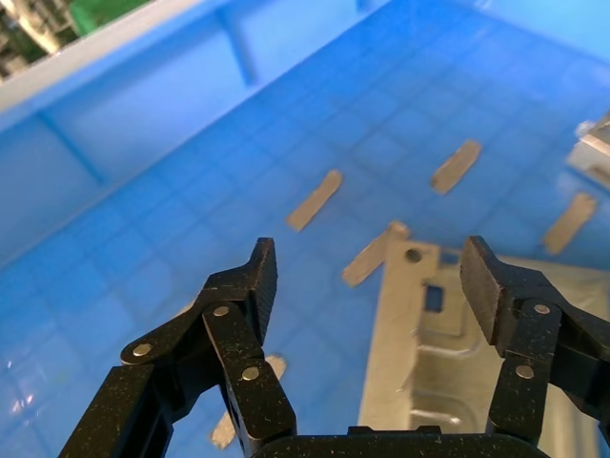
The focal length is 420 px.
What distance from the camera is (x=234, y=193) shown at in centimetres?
25.8

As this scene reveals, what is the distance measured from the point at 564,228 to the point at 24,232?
30.2 cm

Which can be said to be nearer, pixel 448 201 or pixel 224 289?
pixel 224 289

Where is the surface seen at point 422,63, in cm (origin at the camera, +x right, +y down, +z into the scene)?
(8.9, -12.4, 30.5)

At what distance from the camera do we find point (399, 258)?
19.0 cm

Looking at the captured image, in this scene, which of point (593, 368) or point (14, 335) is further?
point (14, 335)

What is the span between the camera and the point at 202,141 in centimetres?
28.7

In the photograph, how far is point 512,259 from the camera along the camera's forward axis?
8.11 inches

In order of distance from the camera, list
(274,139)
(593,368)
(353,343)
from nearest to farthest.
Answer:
(593,368), (353,343), (274,139)

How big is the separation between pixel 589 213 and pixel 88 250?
0.285 metres

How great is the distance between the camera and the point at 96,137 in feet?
0.810

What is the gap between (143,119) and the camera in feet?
0.854

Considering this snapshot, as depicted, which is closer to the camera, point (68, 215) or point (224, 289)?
point (224, 289)

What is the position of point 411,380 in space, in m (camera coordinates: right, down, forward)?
(0.041, 0.059, 0.157)

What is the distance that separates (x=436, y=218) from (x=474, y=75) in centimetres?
13.1

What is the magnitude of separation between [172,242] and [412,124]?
168 mm

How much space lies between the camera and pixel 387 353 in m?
0.164

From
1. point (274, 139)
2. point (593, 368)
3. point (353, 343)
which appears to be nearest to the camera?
point (593, 368)

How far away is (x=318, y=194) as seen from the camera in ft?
0.815

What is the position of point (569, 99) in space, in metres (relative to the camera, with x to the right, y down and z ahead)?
(0.179, -0.088, 0.265)

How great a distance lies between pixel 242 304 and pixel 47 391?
0.144 m

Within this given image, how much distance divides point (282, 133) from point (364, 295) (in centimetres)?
13.0

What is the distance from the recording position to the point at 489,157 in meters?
0.248
